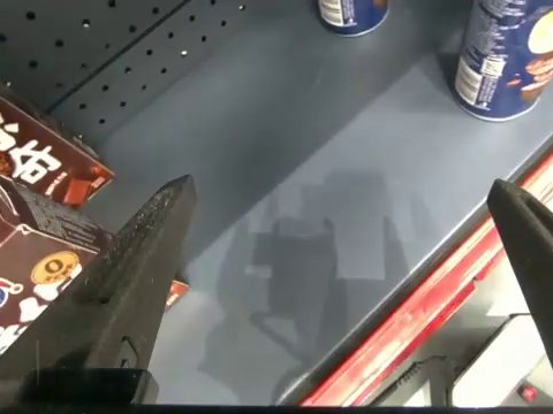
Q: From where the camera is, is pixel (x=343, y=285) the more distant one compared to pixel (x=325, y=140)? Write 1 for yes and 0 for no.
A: 0
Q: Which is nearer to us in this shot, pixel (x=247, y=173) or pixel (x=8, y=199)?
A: pixel (x=8, y=199)
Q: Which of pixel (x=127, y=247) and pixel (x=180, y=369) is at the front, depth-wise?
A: pixel (x=127, y=247)
